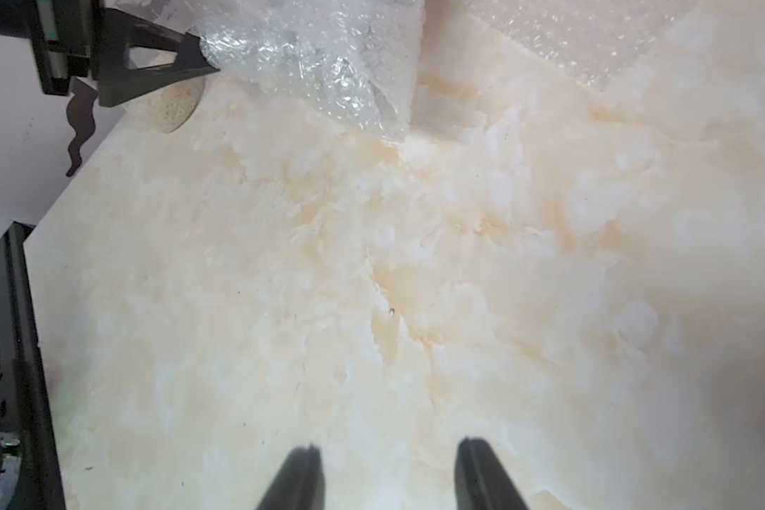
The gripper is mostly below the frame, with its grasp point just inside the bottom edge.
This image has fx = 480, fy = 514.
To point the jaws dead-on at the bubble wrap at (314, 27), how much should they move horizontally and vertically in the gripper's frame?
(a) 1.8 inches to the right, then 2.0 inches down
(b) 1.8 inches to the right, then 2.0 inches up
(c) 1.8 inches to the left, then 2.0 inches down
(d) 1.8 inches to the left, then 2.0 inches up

(d)

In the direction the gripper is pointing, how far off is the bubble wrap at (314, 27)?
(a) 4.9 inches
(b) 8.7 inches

(b)

